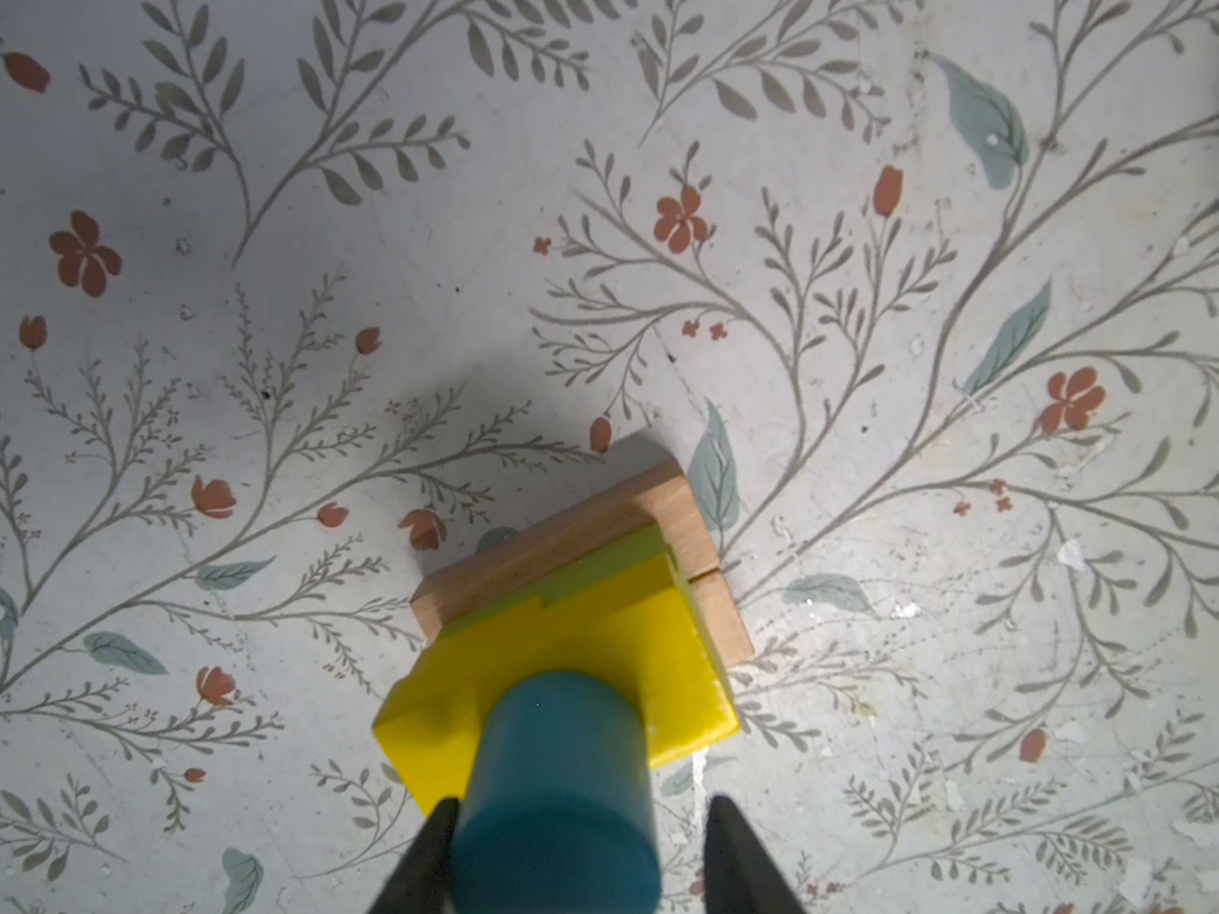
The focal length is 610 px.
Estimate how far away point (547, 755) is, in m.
0.09
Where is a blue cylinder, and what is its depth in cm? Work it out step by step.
Location: (553, 853)
Edges: (458, 824), (653, 819)
Span in pixels = sqrt((653 - 458)**2 + (824 - 819)**2) = 195 px
Real span ~ 2.7 cm
Depth = focal length * real span / span in pixels = 610 * 2.7 / 195 = 8.4 cm
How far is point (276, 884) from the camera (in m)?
0.19
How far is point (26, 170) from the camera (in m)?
0.14
